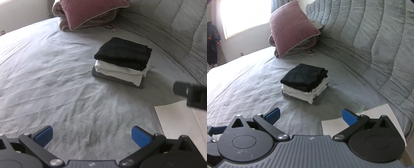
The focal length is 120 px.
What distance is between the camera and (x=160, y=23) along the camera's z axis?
601 mm

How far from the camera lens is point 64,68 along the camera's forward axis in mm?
500

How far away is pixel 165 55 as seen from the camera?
23.25 inches

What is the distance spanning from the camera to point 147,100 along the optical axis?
39.0cm

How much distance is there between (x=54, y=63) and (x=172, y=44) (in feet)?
2.033

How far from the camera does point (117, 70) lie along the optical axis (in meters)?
0.412

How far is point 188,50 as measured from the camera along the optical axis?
49.9 centimetres

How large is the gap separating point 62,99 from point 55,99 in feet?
0.076

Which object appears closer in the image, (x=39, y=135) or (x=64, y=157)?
(x=39, y=135)

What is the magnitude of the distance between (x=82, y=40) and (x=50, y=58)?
24.0 cm

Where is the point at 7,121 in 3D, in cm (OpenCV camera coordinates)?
(-31.4, 11.5, 29.6)

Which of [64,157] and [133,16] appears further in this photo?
[133,16]

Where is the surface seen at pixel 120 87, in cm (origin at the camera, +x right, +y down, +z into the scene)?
(6.2, 1.2, 43.2)

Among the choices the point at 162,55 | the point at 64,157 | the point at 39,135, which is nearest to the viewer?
the point at 39,135

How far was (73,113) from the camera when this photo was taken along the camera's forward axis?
342 mm

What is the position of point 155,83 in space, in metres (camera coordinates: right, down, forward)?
(0.209, -0.008, 0.457)

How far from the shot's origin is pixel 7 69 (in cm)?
50.0

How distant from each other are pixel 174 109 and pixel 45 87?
1.508ft

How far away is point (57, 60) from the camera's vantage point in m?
0.542

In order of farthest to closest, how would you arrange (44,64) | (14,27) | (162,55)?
(14,27) > (162,55) > (44,64)

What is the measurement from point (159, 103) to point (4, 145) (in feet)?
1.367

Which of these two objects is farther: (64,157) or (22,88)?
(22,88)

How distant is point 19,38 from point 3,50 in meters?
0.191
